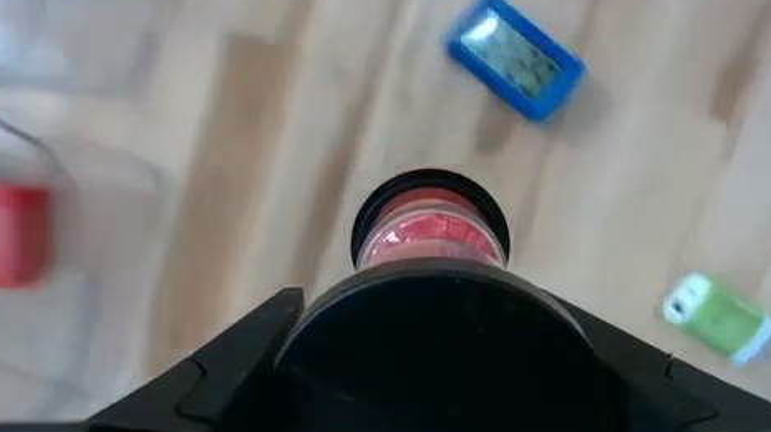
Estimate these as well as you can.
How wide do my fingers need to spread to hold the blue clock at (499, 47)? Use cm. Reply in plain English.
Width-wise, the blue clock at (499, 47) comes in at 3.7 centimeters.
Find the depth of the blue clock at (499, 47). Use cm. Reply in plain English.
The distance from the camera to the blue clock at (499, 47) comes out to 26.4 centimeters.
How long is the blue clock at (499, 47) at its longest point? Use cm. Reply in plain English.
The estimate for the length of the blue clock at (499, 47) is 6.3 centimeters.
